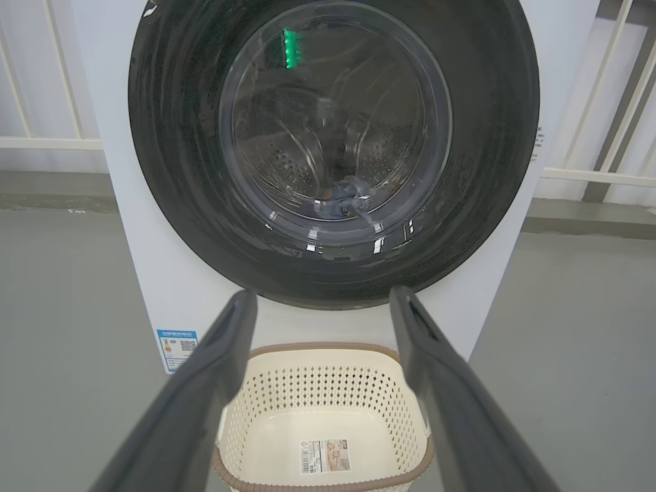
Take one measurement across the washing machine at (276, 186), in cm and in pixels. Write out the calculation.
Real size ≈ 55.0 cm
Edges: (113, 186), (534, 186)
Size in pixels = 534 − 113 = 421 px
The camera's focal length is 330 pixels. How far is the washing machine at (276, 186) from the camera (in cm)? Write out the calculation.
Depth = focal length × real size / size in pixels = 330 × 55.0 / 421 = 43.1 cm
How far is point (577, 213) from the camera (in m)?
1.300
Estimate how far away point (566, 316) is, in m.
0.827
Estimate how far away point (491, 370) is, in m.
0.668
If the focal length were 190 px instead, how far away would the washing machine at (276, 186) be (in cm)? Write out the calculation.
Depth = focal length × real size / size in pixels = 190 × 55.0 / 421 = 24.8 cm
